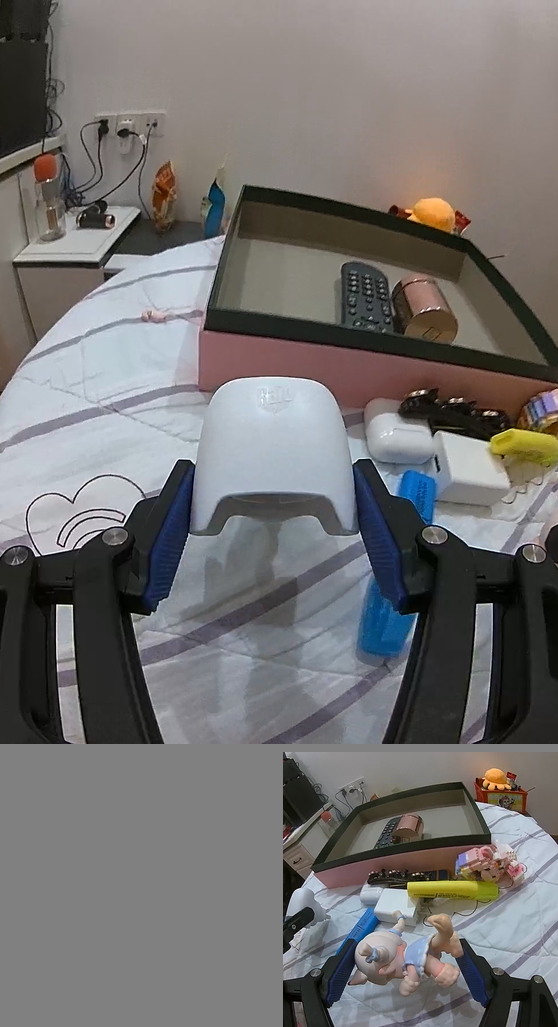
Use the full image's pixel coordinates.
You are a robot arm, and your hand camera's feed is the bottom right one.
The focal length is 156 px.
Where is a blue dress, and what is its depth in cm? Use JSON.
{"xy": [418, 951], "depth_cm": 8.4}
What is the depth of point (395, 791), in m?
0.877
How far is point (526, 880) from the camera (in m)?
0.152
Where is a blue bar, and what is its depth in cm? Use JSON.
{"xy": [358, 930], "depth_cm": 18.6}
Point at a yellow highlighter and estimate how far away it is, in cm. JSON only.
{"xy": [451, 889], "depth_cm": 15.3}
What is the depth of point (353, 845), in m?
0.333
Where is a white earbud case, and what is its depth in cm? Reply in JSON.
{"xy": [370, 896], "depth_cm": 20.4}
